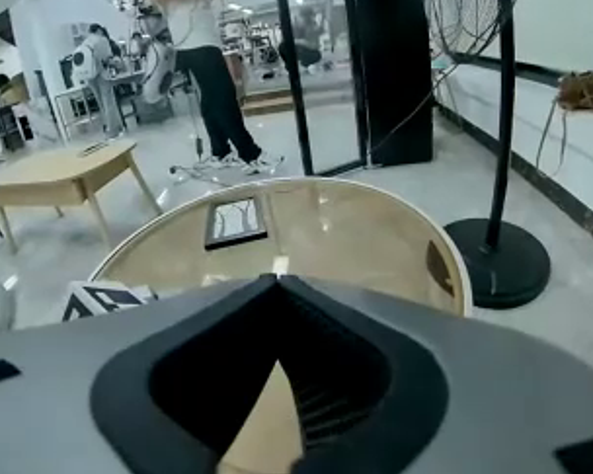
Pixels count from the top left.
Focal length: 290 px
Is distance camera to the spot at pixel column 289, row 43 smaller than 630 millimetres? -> no
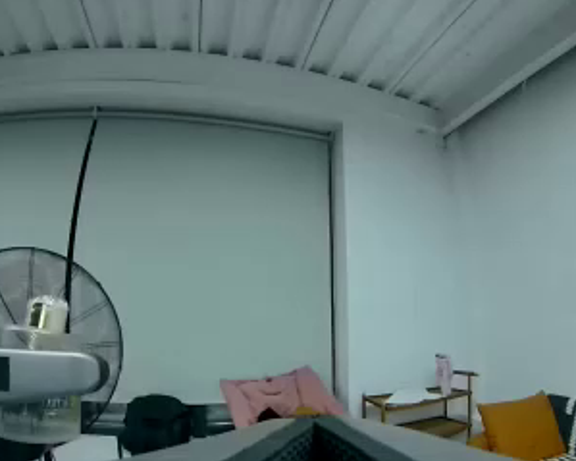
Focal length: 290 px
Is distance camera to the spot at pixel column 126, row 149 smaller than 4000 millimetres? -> yes
